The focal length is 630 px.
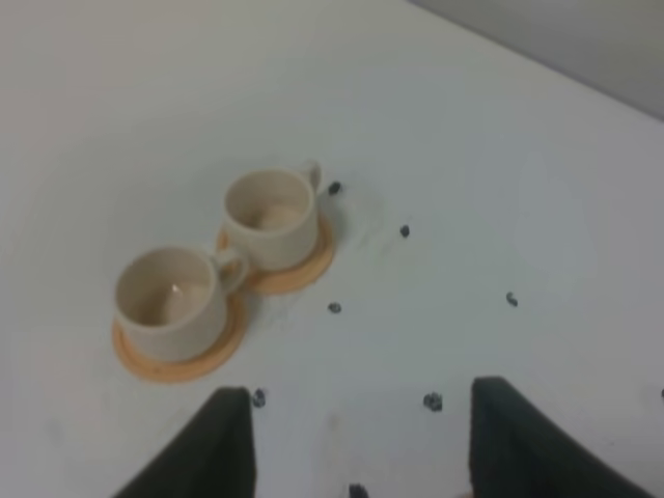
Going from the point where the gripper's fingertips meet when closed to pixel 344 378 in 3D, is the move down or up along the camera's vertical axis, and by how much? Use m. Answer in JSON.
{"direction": "down", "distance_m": 0.039}

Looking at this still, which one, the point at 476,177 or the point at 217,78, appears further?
the point at 217,78

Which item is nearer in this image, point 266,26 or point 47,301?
point 47,301

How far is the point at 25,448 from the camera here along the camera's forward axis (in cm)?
32.1

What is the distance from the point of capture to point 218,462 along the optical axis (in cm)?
9.2

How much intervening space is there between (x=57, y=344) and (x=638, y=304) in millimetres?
327

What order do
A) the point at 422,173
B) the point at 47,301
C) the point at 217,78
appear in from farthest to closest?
the point at 217,78 > the point at 422,173 > the point at 47,301

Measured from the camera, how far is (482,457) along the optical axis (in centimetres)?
11.0

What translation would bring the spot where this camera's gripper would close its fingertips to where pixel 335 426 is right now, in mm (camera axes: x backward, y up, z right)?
(-201, -60, -2)

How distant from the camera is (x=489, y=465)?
0.106 meters

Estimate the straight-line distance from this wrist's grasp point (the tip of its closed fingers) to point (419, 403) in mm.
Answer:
217

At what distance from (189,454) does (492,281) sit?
304 mm

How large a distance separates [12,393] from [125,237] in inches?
4.42

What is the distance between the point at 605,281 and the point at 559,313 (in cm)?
3.7

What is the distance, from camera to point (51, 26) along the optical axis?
547 millimetres

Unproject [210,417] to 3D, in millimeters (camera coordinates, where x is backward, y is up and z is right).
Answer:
(-102, -27, -20)

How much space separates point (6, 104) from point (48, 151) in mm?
71

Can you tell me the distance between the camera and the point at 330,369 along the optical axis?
34.1 centimetres

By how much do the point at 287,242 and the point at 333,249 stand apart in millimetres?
42

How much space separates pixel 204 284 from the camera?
35.6 cm

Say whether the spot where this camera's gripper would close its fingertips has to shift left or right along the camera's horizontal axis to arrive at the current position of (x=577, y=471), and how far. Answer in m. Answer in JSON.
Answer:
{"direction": "right", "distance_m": 0.029}

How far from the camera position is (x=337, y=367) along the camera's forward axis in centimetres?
34.1

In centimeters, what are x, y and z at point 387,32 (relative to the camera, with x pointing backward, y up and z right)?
(-53.0, 18.1, 4.4)

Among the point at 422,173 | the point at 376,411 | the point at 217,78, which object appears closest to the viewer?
the point at 376,411

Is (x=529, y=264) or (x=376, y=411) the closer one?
(x=376, y=411)

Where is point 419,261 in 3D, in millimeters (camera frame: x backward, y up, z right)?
(-383, -7, 52)

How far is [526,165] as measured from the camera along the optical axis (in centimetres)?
43.0
